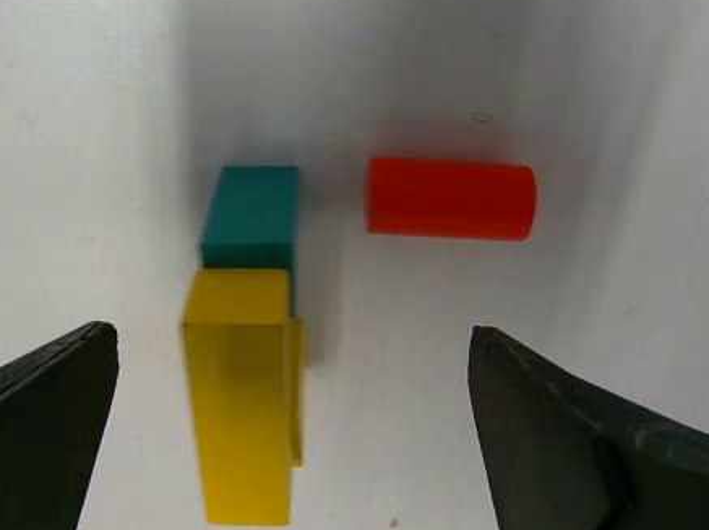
Question: After a horizontal mirror of the image, is the red block at pixel (x=442, y=198) found to the right or left of the teal cube at pixel (x=250, y=230)?
[1] left [2] right
Answer: [1]

Question: If this image were projected onto a thin screen and watched from behind the screen, would the teal cube at pixel (x=250, y=230) appear to the left or right of the red block at pixel (x=442, y=198)?
[1] right [2] left
Answer: [1]

